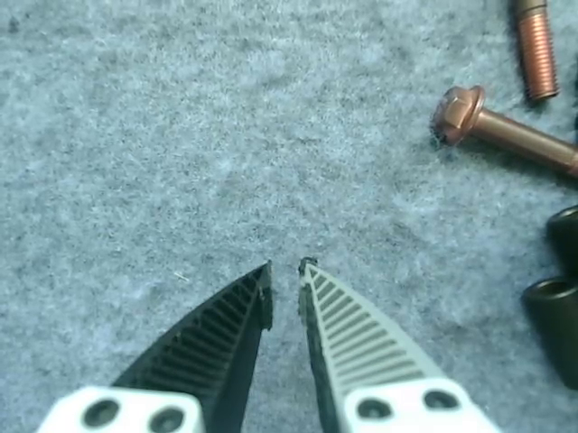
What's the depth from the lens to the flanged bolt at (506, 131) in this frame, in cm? 13.7cm
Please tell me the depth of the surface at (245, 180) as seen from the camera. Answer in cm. 15.4cm
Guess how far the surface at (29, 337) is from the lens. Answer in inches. 6.3in
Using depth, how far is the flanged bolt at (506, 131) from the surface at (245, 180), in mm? 92mm
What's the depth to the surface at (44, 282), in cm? 16.1cm
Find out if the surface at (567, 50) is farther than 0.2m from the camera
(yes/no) No
